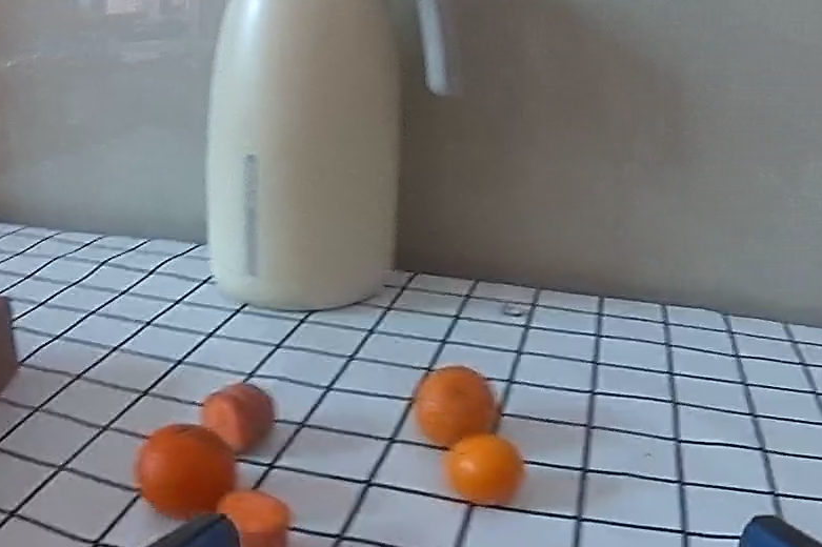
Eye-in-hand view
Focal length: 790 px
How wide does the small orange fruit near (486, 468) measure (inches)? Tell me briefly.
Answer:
Width-wise, the small orange fruit near (486, 468) comes in at 1.3 in.
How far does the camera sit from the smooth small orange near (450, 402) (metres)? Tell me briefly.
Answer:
Measured from the camera, the smooth small orange near (450, 402) is 0.370 m away.
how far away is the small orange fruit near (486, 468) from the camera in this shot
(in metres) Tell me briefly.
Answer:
The small orange fruit near (486, 468) appears at a camera distance of 0.334 m.
